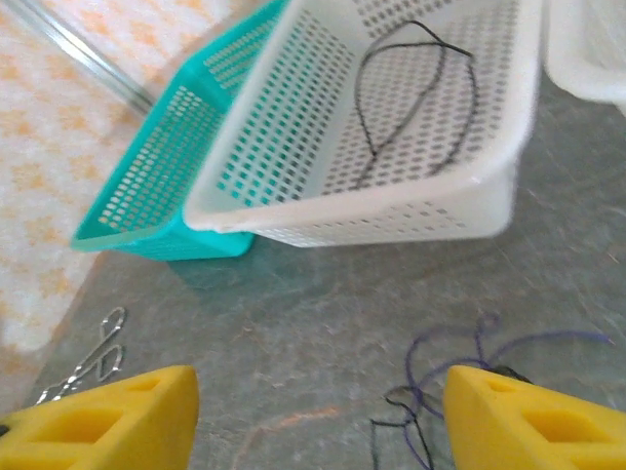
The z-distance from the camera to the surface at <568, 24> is 177 mm.
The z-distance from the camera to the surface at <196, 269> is 487 mm.
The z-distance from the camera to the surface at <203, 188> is 338 mm.
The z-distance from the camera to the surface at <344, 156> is 404 mm.
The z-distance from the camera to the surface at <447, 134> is 329 mm.
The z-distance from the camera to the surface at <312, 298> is 340 mm.
